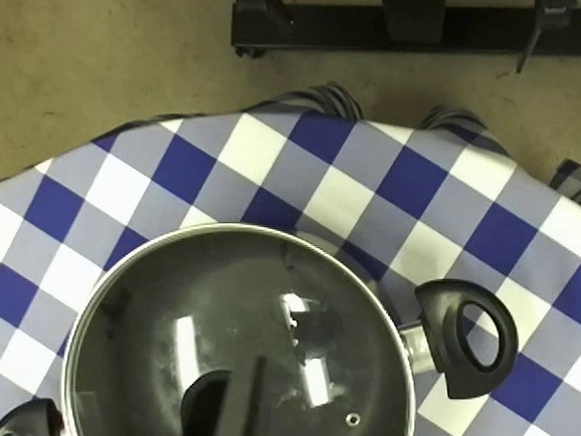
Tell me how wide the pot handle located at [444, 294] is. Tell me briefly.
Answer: Roughly 5.6 centimeters.
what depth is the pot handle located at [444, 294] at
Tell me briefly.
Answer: It's roughly 47.4 centimeters from the lens.
